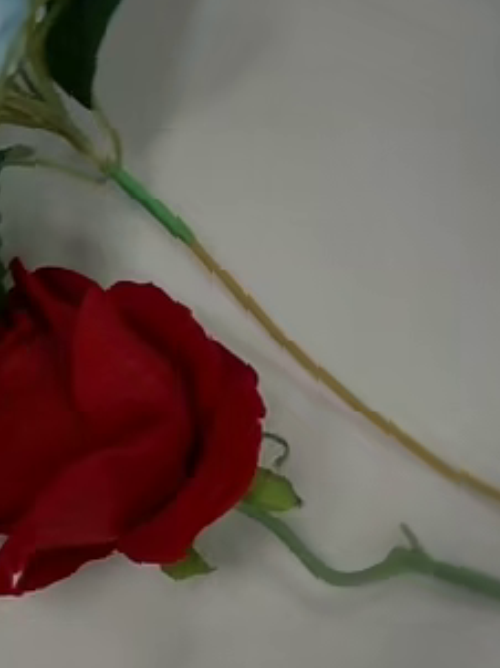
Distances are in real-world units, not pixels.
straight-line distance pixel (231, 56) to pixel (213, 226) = 6.4 centimetres
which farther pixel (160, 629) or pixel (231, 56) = pixel (231, 56)
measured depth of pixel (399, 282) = 29.4 centimetres
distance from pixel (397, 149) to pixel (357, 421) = 9.8 centimetres
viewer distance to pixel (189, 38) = 30.0 centimetres
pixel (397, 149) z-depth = 31.1 centimetres
